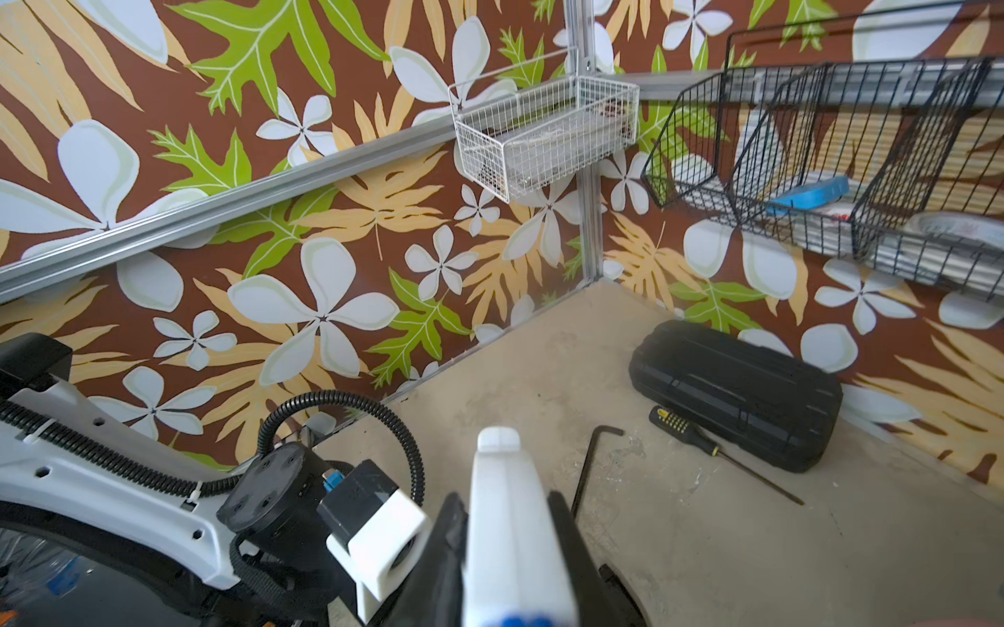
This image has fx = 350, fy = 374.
Estimate the black case's real width, not how big it looks in the image. Answer in centimeters. Number only. 14.0
Tell me: the black case or the white nozzle, which is nearer the camera? white nozzle
